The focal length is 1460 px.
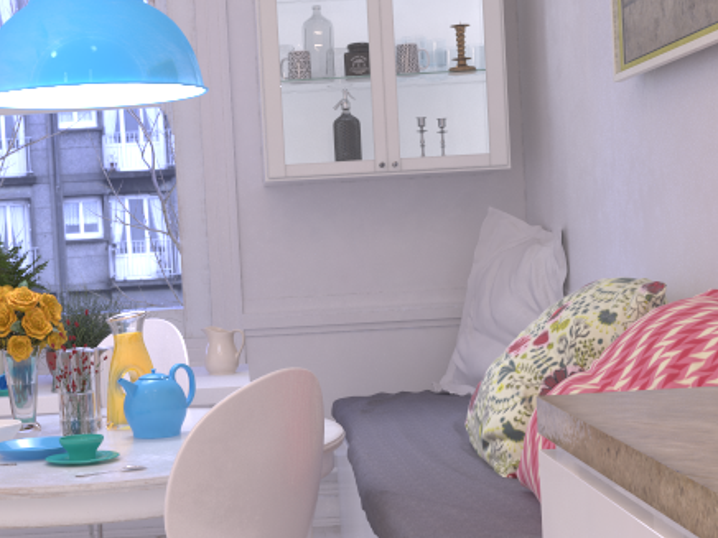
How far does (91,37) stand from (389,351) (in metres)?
2.34

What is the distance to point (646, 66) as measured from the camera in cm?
350

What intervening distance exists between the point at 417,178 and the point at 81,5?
2.20 metres

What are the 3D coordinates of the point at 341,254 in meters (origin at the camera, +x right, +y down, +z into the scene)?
(-0.06, -0.05, 5.30)

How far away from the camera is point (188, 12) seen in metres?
5.27

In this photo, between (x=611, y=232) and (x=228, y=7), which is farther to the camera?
(x=228, y=7)

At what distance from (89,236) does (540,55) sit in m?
4.21

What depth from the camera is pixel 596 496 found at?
1497mm

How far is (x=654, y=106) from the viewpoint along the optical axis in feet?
12.1

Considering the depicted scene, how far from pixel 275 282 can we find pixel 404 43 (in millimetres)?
991

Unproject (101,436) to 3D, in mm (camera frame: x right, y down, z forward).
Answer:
(-505, 329, 2828)

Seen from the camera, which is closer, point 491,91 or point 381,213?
point 491,91

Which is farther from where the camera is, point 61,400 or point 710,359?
point 61,400

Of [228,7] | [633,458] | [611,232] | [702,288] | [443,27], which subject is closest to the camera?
[633,458]

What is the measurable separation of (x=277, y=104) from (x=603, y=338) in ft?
6.30

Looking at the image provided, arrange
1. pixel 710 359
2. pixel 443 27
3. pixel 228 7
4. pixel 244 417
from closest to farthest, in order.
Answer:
pixel 244 417 → pixel 710 359 → pixel 443 27 → pixel 228 7

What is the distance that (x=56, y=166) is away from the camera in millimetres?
8498

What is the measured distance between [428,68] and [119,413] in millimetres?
2051

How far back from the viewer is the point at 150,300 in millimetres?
8558

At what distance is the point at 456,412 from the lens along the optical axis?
4.50m

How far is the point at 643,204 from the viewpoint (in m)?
3.83

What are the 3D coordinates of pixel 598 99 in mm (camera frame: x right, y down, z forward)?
(677, -482, 4231)

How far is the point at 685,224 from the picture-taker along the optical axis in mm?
3483
